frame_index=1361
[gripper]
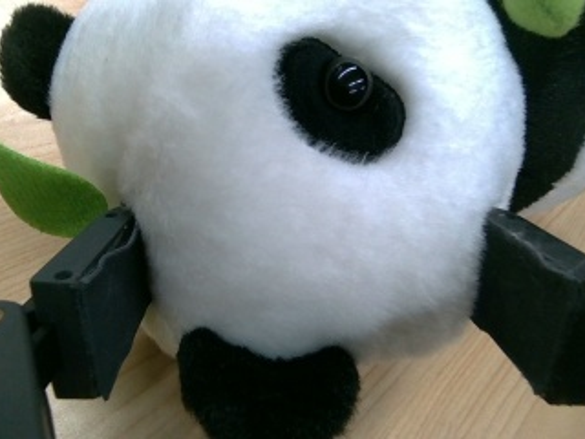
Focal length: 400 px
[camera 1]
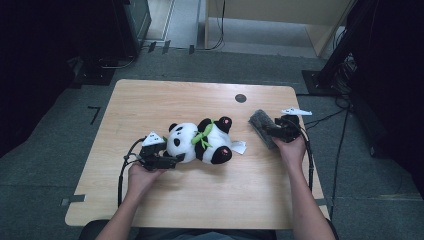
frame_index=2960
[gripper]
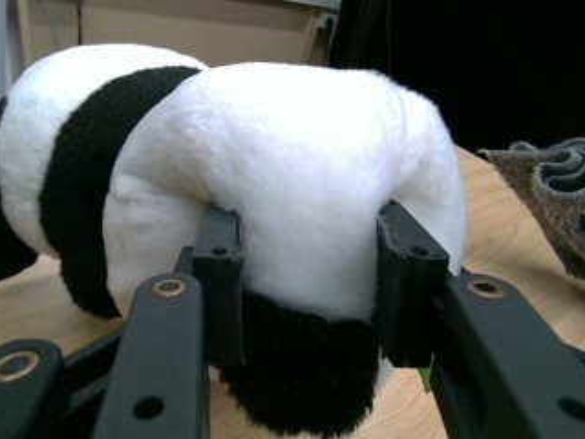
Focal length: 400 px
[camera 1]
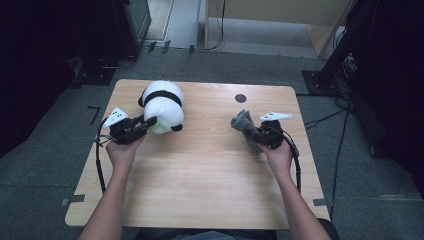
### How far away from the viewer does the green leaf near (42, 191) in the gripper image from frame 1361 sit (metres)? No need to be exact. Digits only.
0.09

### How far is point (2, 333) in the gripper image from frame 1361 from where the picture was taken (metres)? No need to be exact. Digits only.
0.06

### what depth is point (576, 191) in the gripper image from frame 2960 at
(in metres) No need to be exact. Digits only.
0.31

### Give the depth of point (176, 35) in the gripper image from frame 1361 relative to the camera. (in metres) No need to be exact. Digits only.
0.08

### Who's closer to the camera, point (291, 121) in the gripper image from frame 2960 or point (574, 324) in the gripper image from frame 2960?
point (291, 121) in the gripper image from frame 2960

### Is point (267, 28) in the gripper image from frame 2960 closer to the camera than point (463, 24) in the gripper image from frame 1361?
no

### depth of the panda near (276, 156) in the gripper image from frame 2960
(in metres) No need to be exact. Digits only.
0.09

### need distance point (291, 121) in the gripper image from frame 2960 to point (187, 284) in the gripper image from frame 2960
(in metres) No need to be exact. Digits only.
0.04

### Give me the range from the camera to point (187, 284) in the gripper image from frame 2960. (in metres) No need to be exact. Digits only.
0.07

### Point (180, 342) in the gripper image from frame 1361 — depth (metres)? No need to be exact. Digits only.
0.08

